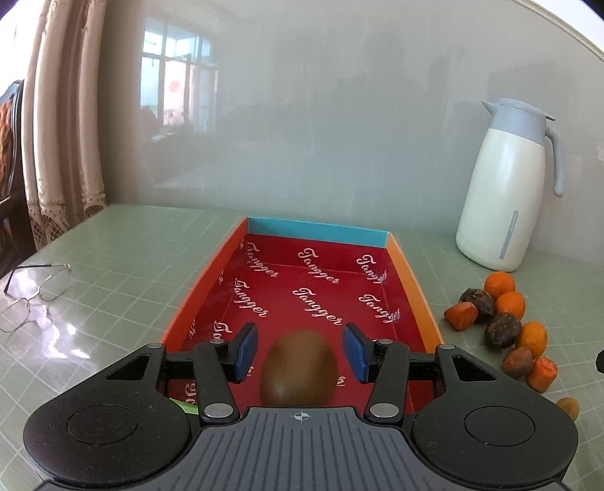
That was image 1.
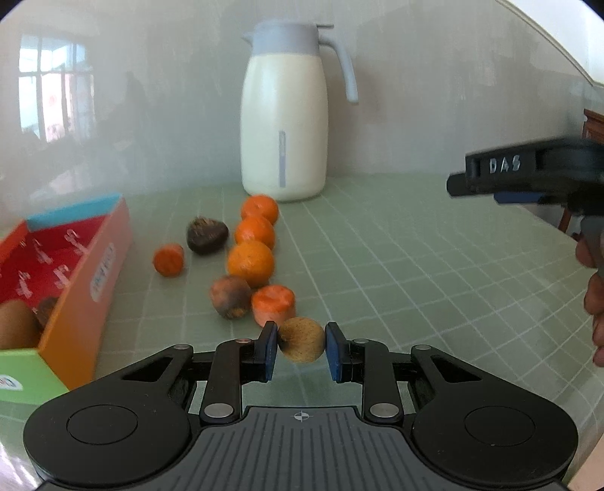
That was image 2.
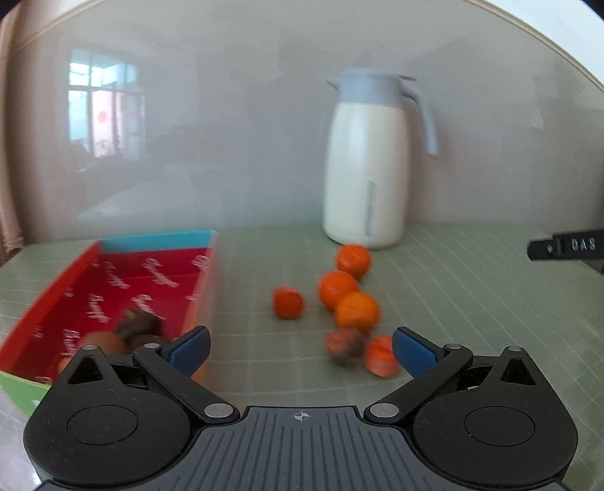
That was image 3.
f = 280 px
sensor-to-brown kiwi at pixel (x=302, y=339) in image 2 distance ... 5.1 in.
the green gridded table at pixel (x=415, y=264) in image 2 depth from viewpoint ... 10.7 in.
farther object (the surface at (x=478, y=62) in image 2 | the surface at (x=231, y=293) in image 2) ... The surface at (x=478, y=62) in image 2.
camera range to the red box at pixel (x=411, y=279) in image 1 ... 8.9 in.
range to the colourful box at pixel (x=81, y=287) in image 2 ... 6.0 in.
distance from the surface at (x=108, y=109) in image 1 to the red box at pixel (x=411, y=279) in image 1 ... 26.6 in.
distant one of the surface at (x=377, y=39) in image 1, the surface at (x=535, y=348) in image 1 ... The surface at (x=377, y=39) in image 1.
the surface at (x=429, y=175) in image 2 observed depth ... 22.1 in.
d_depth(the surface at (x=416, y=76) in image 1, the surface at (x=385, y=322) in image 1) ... 4.4 in.
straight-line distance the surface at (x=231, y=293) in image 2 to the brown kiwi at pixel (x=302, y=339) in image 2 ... 3.2 in.
